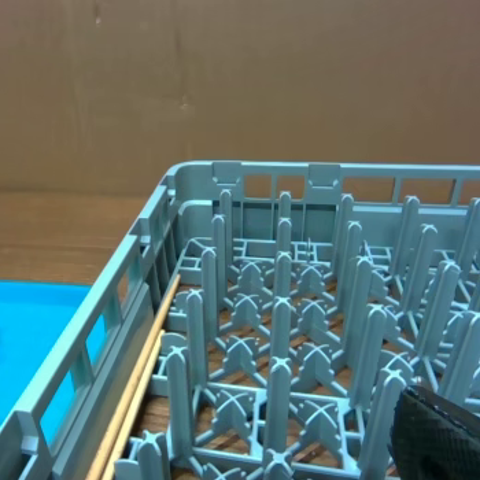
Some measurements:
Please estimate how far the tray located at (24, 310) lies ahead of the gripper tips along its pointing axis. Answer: Depth-wise, along the approach, the tray located at (24, 310) lies in front of the fingers by 11.1in.
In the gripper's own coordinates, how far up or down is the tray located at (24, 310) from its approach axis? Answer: The up/down offset of the tray located at (24, 310) from the tool axis, in the gripper's frame, is 6.3in down.
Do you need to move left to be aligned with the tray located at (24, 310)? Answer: Yes
